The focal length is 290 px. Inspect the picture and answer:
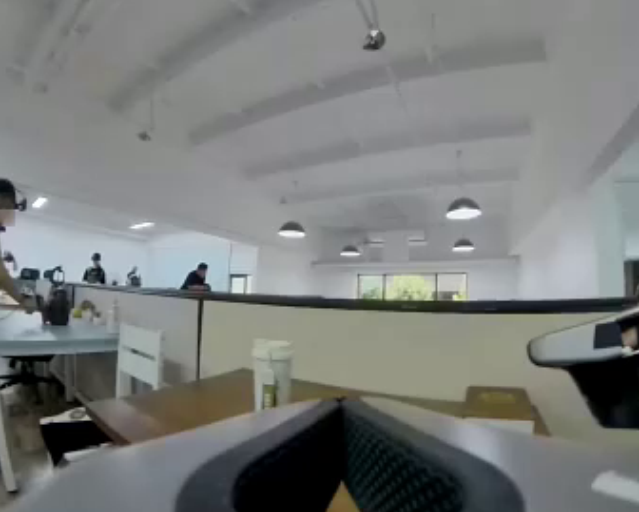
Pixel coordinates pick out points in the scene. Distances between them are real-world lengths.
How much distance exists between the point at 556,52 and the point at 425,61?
153.6cm

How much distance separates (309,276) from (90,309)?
18.099 ft

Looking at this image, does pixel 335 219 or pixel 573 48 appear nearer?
pixel 573 48

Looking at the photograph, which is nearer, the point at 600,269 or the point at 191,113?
the point at 600,269

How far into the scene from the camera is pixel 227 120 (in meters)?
4.21

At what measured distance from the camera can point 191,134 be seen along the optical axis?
4.54 m

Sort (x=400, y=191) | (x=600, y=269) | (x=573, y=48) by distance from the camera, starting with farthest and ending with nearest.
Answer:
(x=400, y=191), (x=600, y=269), (x=573, y=48)

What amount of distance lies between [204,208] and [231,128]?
1.53m

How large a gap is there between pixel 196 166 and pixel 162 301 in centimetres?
411.5

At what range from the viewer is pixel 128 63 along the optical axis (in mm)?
2781

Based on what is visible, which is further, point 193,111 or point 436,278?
point 436,278

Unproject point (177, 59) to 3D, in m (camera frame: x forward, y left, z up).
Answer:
(2.843, 1.689, 2.281)

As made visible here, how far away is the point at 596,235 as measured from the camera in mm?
2456

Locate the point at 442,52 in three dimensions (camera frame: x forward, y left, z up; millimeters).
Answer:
(2701, -1353, 2342)

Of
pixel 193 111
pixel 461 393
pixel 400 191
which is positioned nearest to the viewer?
pixel 461 393

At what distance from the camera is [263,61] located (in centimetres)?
306.4

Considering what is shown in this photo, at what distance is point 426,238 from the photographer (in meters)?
6.21

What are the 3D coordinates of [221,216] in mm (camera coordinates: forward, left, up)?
(5289, 1846, 752)

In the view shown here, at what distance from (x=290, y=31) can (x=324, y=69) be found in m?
0.71

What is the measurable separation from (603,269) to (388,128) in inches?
138.63

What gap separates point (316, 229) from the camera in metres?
7.23

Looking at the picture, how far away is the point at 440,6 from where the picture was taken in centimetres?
211.6

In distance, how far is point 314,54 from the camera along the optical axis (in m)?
2.94
